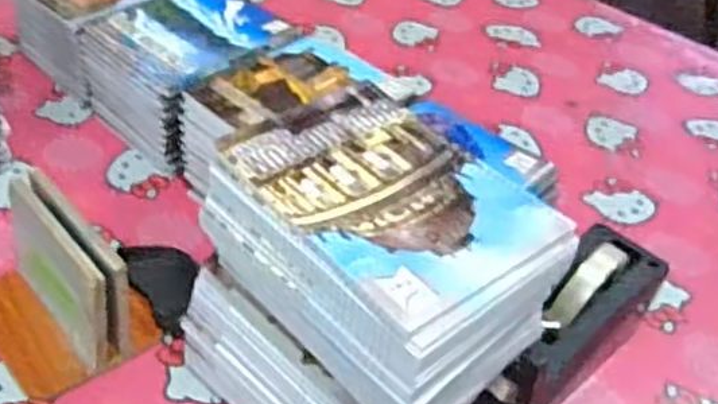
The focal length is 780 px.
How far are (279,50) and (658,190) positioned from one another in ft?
1.555

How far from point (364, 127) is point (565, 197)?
1.479ft

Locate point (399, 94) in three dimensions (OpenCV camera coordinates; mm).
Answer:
(41, -113, 830)

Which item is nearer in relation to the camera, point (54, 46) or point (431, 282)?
point (431, 282)

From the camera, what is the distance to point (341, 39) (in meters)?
1.125

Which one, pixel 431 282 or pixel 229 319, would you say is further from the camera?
pixel 229 319

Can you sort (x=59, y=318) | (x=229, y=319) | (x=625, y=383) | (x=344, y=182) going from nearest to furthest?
(x=344, y=182) < (x=229, y=319) < (x=59, y=318) < (x=625, y=383)

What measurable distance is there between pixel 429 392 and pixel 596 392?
0.306m

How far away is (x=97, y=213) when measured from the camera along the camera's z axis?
771mm

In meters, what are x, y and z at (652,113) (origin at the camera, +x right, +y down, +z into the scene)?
(0.391, -0.118, 1.099)

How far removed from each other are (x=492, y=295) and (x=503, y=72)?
71.6 cm

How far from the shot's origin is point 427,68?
43.49 inches

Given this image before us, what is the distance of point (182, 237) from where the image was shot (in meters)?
0.766

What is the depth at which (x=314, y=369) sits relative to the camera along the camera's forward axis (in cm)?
53.8

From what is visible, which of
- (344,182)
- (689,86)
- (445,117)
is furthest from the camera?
(689,86)

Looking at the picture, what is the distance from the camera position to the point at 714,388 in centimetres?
74.3

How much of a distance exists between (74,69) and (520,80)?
1.966ft

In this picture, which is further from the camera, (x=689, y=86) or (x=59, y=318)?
(x=689, y=86)

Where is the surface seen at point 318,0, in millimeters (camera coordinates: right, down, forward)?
(-65, -316, 1221)

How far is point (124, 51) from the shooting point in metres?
0.801

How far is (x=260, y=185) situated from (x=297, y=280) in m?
0.066

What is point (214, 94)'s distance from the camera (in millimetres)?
759

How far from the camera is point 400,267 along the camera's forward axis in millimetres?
458
